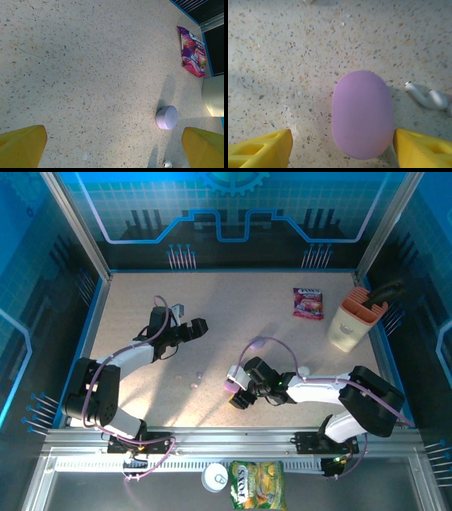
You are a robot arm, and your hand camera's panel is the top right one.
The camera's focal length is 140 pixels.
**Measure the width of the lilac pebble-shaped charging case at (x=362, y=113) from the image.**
My estimate is 4.0 centimeters.

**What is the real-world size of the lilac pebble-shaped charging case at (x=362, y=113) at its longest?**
I'd put the lilac pebble-shaped charging case at (x=362, y=113) at 5.9 centimeters.

